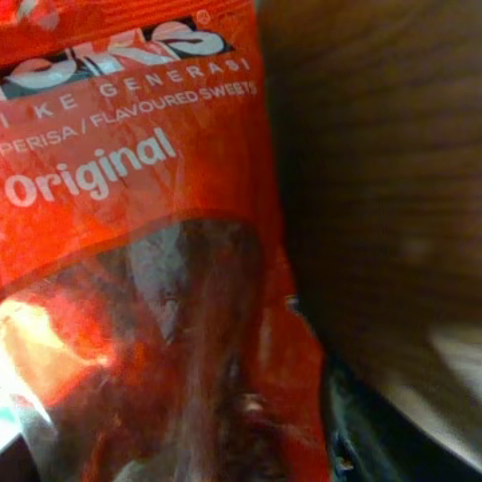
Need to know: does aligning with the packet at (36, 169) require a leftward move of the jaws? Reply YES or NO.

YES

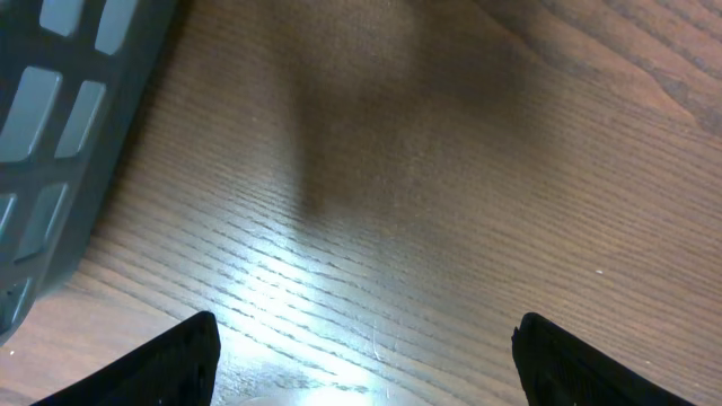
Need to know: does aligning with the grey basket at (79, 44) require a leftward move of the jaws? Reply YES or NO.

YES

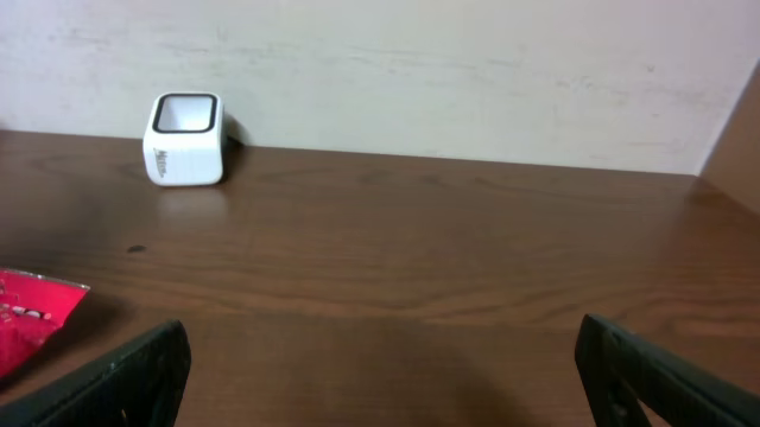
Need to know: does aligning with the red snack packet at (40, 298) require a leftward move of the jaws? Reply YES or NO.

YES

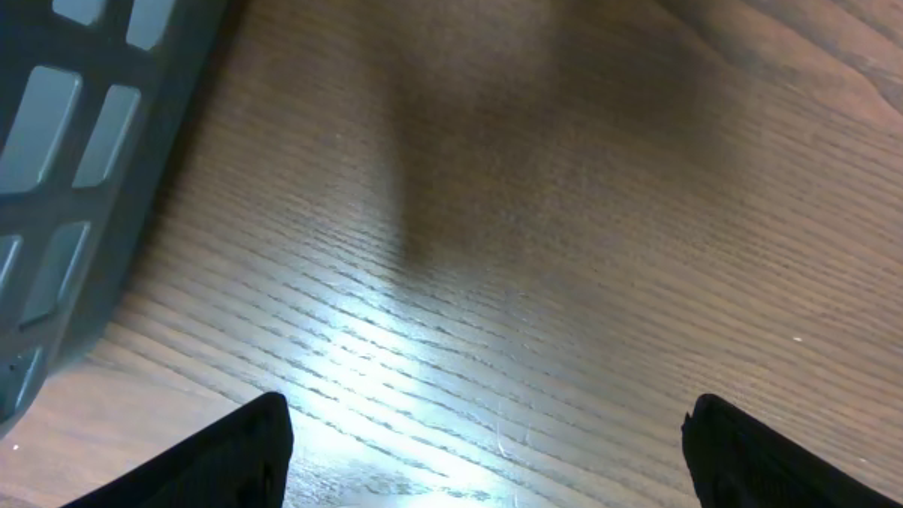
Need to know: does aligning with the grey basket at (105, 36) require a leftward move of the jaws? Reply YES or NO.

YES

